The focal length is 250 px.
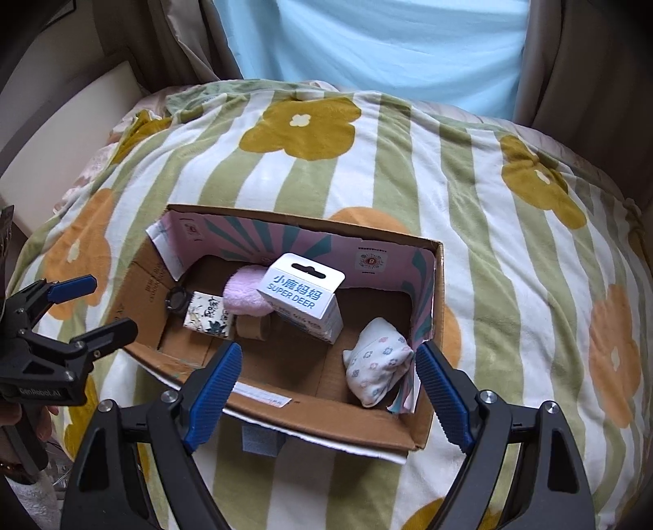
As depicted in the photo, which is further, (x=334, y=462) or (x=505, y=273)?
(x=505, y=273)

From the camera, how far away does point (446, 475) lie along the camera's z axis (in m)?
0.179

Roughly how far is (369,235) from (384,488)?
0.860 ft

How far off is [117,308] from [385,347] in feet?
0.933

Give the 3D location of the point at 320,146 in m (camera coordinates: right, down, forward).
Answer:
(-0.011, -0.247, 0.421)

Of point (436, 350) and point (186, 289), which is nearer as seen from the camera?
point (436, 350)

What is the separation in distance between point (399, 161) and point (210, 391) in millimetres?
440

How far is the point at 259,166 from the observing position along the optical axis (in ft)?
1.295

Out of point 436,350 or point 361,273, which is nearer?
point 436,350

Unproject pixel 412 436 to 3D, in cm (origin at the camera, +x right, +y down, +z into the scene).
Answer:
(5.9, 10.8, 13.8)

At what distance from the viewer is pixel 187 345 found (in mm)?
273

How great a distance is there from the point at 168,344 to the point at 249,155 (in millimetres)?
356

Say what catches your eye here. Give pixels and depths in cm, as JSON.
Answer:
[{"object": "white floral pouch", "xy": [377, 362], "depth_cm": 20.7}]

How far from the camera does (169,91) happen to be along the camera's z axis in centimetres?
56.7

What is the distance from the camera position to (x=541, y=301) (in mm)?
252

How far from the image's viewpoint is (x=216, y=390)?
0.281 feet

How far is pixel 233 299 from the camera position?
0.240 meters

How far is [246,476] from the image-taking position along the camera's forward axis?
20.9cm
